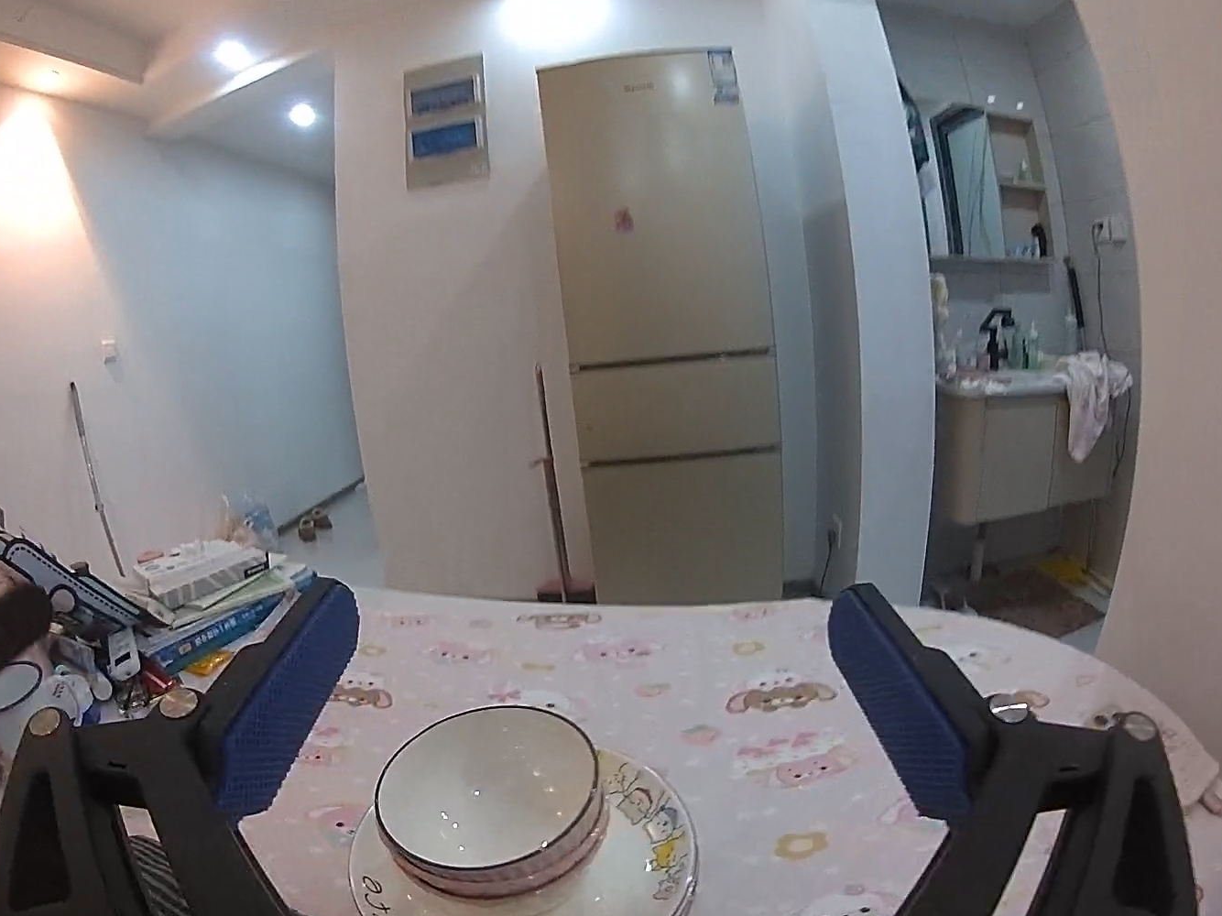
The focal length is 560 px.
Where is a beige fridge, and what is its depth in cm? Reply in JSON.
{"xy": [654, 204], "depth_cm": 132.5}
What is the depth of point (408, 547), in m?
2.11
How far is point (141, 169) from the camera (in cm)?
197.7
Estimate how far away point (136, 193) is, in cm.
196.7
